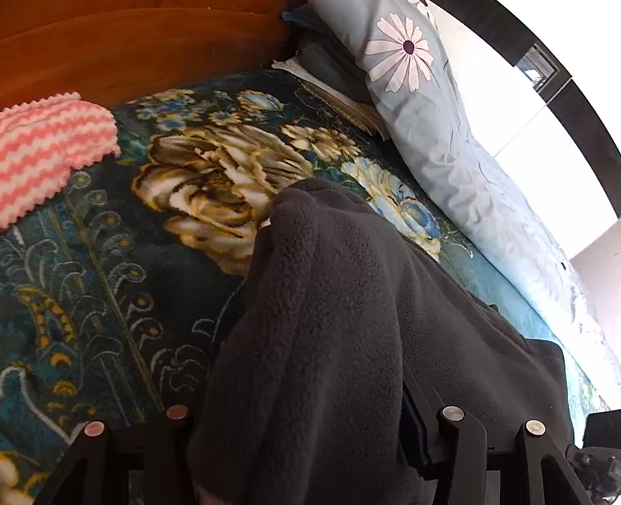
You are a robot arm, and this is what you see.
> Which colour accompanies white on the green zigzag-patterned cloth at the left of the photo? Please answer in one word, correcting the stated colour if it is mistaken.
Pink
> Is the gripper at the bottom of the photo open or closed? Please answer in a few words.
The gripper is open.
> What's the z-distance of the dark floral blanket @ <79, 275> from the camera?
15.3 cm, roughly.
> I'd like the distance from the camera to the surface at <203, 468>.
The camera is 5.5 cm from the surface at <203, 468>.
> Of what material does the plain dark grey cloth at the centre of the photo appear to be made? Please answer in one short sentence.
It appears to be made of soft fleece fabric.
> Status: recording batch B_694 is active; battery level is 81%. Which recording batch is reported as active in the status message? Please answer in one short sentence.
The active recording batch is B_694.
